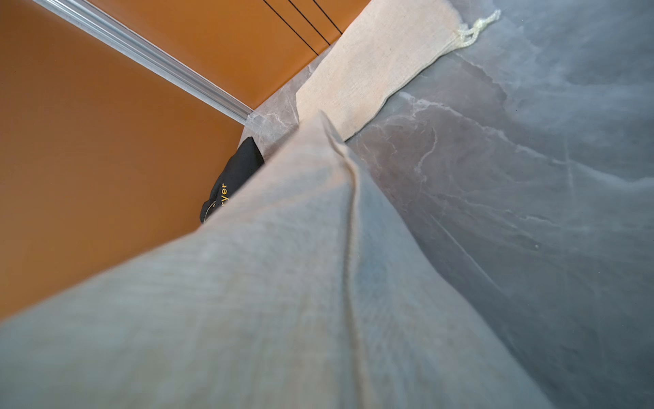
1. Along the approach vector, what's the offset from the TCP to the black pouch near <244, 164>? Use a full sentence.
The axial distance from the jaws to the black pouch near <244, 164> is 0.274 meters.
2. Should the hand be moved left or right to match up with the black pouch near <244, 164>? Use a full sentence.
From the hand's current position, the black pouch near <244, 164> is to the left.
